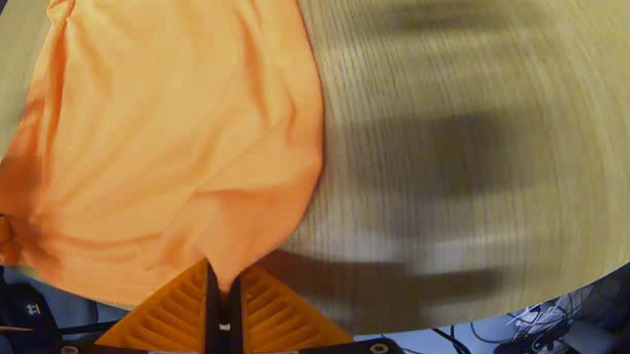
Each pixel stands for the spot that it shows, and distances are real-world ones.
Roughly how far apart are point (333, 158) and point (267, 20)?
0.101 meters

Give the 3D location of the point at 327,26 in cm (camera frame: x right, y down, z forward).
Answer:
(1.2, -9.6, 17.1)

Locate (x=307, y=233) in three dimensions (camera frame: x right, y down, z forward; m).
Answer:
(-0.002, 0.031, 0.159)

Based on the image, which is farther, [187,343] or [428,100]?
[428,100]

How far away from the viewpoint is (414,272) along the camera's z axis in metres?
0.145

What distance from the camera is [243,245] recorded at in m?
0.139

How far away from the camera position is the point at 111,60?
0.197 m

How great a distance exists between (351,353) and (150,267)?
0.437 ft

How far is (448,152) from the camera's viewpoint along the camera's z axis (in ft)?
0.488

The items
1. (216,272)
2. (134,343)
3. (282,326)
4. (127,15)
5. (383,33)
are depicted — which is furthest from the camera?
(127,15)

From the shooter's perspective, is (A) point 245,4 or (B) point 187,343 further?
(A) point 245,4

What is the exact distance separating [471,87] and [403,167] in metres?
0.059

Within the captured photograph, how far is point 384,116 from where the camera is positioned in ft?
0.518

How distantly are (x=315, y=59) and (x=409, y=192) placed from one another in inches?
3.66

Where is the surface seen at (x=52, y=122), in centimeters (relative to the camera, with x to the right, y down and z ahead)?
(-21.0, -4.4, 19.9)

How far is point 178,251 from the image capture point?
15.4 centimetres

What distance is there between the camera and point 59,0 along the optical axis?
233 millimetres

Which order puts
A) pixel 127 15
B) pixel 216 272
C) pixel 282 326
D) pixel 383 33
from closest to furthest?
pixel 282 326 → pixel 216 272 → pixel 383 33 → pixel 127 15

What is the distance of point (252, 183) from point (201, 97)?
0.069 metres

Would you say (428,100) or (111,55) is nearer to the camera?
(428,100)

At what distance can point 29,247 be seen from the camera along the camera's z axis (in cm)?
19.0

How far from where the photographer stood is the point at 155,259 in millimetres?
161

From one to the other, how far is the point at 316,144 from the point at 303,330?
0.094m
